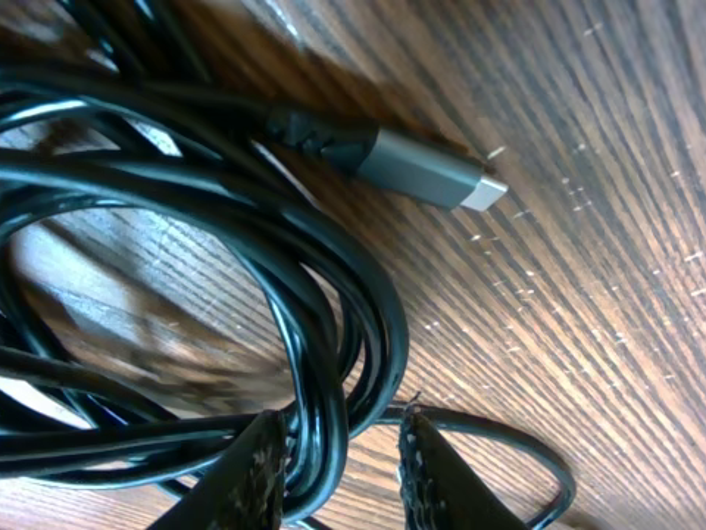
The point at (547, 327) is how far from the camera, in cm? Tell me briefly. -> The estimated depth of the point at (547, 327) from the camera is 12 centimetres.
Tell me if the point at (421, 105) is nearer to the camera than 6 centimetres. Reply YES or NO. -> NO.
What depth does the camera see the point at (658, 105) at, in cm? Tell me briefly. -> From where the picture was taken, the point at (658, 105) is about 8 centimetres away.
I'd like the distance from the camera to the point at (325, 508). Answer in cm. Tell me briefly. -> The camera sees the point at (325, 508) at a depth of 20 centimetres.
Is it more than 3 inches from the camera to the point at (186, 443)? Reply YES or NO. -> YES.
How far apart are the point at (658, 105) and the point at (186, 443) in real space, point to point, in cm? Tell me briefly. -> Taking depth into account, the point at (658, 105) and the point at (186, 443) are 13 centimetres apart.
